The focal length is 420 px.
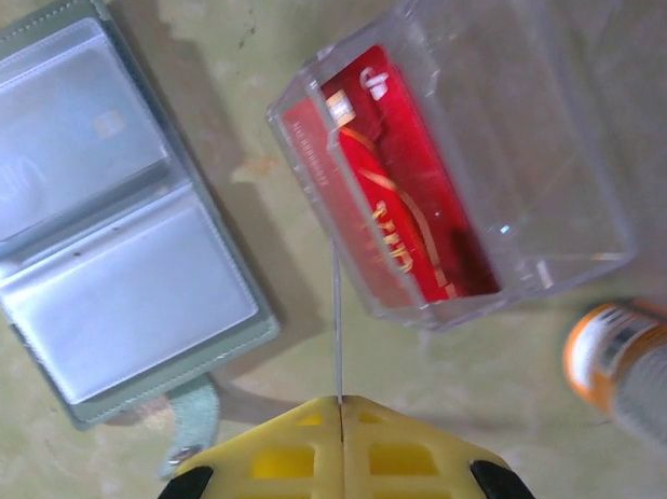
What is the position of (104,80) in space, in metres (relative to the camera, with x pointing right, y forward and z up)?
(-0.090, 0.164, 0.067)

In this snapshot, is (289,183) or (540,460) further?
(540,460)

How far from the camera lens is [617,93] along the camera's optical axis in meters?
0.186

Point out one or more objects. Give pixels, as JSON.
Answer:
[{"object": "clear box", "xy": [546, 134]}]

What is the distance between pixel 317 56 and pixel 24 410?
205 mm

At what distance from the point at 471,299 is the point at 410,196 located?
4.4cm

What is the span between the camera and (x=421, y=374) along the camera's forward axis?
0.200m

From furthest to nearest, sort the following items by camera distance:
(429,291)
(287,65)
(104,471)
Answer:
1. (104,471)
2. (287,65)
3. (429,291)

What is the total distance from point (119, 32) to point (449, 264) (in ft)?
0.520

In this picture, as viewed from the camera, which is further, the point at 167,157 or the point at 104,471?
the point at 104,471

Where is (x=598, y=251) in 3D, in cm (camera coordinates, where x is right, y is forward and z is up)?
(12.5, 19.6, -0.1)

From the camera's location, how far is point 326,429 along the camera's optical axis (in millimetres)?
74

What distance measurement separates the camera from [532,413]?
207 mm

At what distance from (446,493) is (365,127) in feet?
0.379

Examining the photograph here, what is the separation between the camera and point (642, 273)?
19.9 centimetres

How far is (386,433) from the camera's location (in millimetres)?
72

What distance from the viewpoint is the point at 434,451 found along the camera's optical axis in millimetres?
67

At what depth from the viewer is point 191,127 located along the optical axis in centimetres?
17.8
